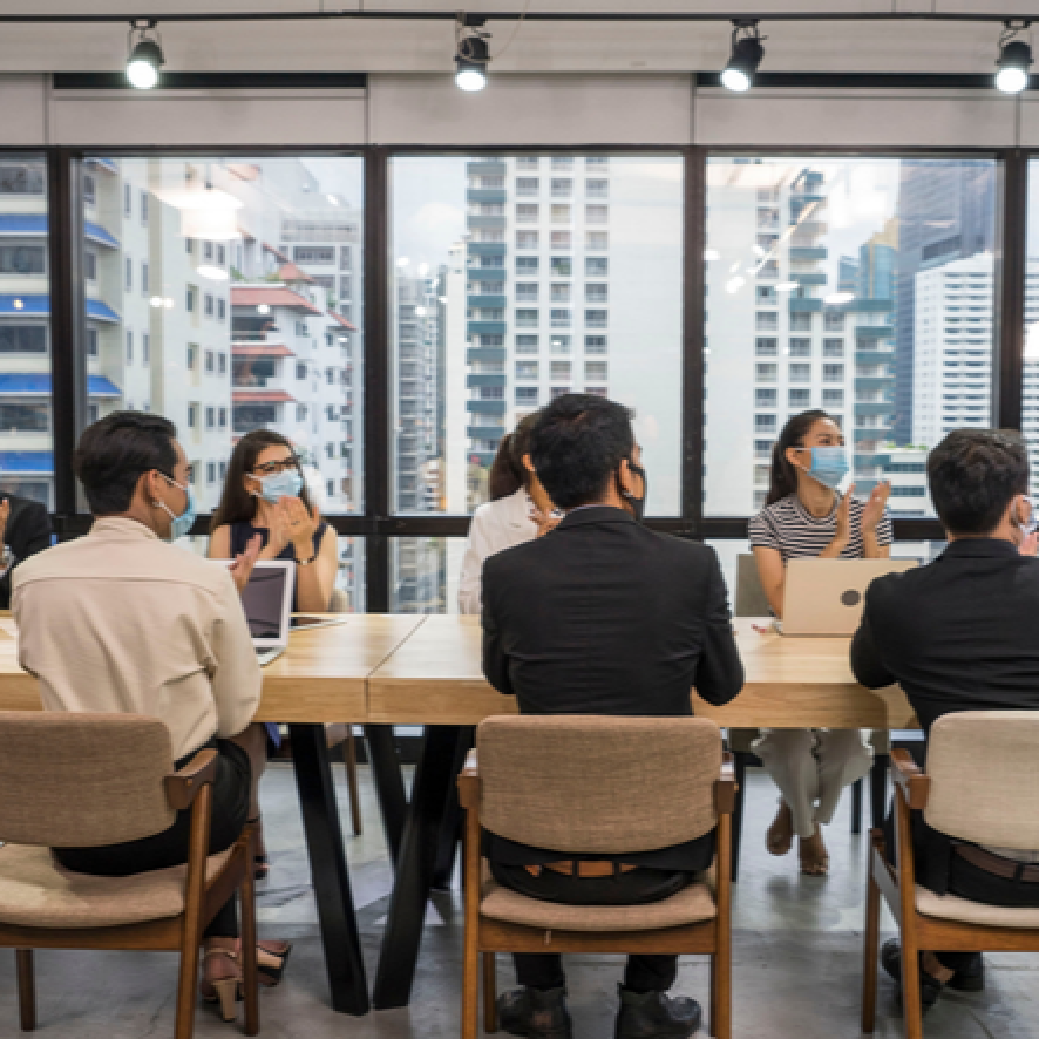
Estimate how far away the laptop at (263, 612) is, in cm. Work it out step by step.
Edges: (269, 560), (262, 665)
Real span: about 27.0 cm
Apparent span = sqrt((269 - 262)^2 + (665 - 560)^2) = 105 px
Focal length: about 1110 px
Depth = focal length * real span / apparent span = 1110 * 27.0 / 105 = 285.4 cm
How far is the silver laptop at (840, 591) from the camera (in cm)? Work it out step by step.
Edges: (785, 567), (917, 566)
Real span: about 35.5 cm
Apparent span = sqrt((917 - 785)^2 + (567 - 566)^2) = 132 px
Depth = focal length * real span / apparent span = 1110 * 35.5 / 132 = 298.5 cm
